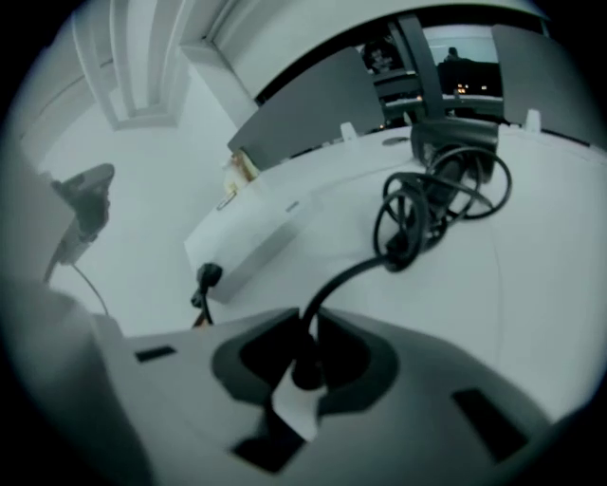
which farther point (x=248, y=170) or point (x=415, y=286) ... Point (x=248, y=170)
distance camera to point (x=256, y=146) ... 62.5 centimetres
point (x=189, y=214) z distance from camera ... 114.5 centimetres
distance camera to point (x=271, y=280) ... 18.6 centimetres
